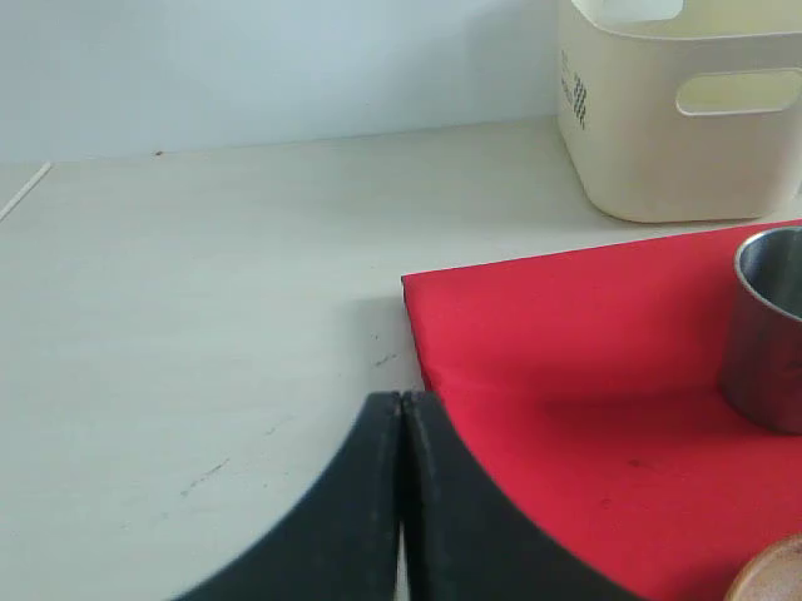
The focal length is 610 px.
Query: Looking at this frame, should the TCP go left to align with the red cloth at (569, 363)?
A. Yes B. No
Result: B. No
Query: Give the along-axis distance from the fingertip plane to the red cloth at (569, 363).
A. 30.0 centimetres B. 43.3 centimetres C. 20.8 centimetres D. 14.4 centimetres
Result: C. 20.8 centimetres
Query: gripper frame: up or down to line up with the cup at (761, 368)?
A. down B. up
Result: A. down
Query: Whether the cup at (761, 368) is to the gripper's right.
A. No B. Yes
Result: B. Yes
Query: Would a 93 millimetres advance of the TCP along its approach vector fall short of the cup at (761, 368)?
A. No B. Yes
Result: B. Yes
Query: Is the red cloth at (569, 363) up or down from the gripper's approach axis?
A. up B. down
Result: B. down
